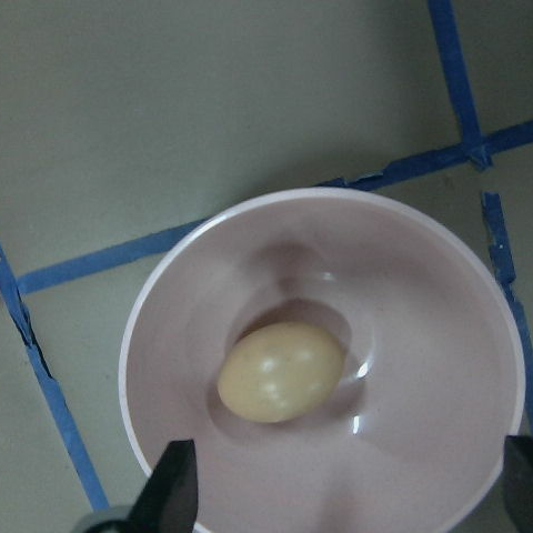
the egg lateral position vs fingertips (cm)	2.3 left
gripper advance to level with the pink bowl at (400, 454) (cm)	6.4
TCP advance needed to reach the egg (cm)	6.4
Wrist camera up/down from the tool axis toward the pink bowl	down
